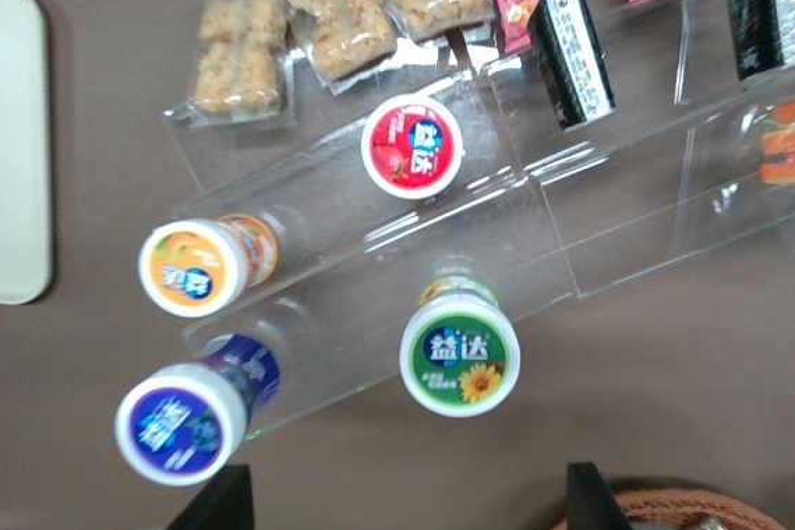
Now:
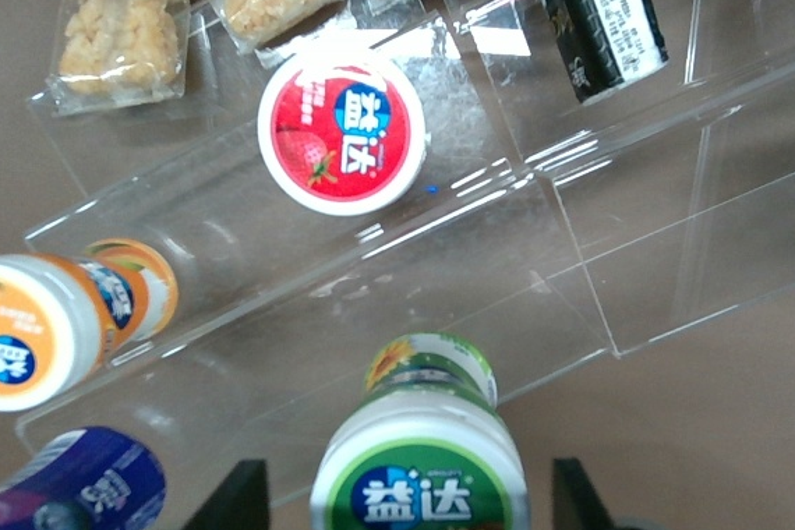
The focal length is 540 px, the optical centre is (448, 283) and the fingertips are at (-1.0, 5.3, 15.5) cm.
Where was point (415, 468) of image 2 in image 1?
[458, 329]
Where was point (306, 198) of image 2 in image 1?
[388, 187]
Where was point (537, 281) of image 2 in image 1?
[528, 246]
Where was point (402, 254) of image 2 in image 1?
[443, 226]
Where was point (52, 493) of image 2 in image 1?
[227, 362]
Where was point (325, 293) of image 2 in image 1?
[389, 252]
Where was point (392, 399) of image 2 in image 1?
[444, 297]
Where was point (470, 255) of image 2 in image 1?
[486, 228]
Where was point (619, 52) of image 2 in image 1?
[584, 102]
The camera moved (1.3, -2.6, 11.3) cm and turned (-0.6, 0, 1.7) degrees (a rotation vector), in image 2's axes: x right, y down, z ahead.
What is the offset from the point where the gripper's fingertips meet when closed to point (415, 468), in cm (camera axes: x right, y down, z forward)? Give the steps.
In image 1: (458, 329)
Lens distortion: small
With the camera's turn undone = (458, 329) rotated by (0.6, 0, -1.7) degrees = (459, 323)
Parallax in y = 323 - 468 = -145 px
Pixels from centre = 323 - 283 = 40 px
Depth = (focal length * move down - pixels from centre * move ahead) / parallax = (540 * (-2.6) - 40 * 11.3) / (-145) = (-1404 - 452) / (-145) = -1856 / (-145) = 12.8 cm
Right of the camera = (x - centre x) * depth / focal length = (415 - 448) * 12.8 / 540 = -0.8 cm
Down from the camera = (y - centre y) * depth / focal length = (468 - 283) * 12.8 / 540 = 4.4 cm
Offset = (right, down, depth) - fingertips = (-0.8, 4.4, 12.8) - (-1.0, 5.3, 15.5) = (0.2, -0.9, -2.7) cm
Between the fingers? maybe
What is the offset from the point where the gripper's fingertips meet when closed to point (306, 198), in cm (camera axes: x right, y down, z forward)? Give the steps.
In image 1: (388, 187)
Lens distortion: small
With the camera's turn undone = (388, 187) rotated by (0.6, 0, -1.7) degrees = (385, 183)
Parallax in x = 385 - 306 = 79 px
Pixels from centre = 385 - 448 = -63 px
Depth = (focal length * move right - pixels from centre * move ahead) / parallax = (540 * 1.3 - (-63) * 11.3) / 79 = (702 - (-711.9)) / 79 = 1413.9 / 79 = 17.9 cm
Right of the camera = (x - centre x) * depth / focal length = (306 - 448) * 17.9 / 540 = -4.7 cm
Down from the camera = (y - centre y) * depth / focal length = (198 - 283) * 17.9 / 540 = -2.8 cm
Offset = (right, down, depth) - fingertips = (-4.7, -2.8, 17.9) - (-1.0, 5.3, 15.5) = (-3.7, -8.1, 2.4) cm
Between the fingers? no
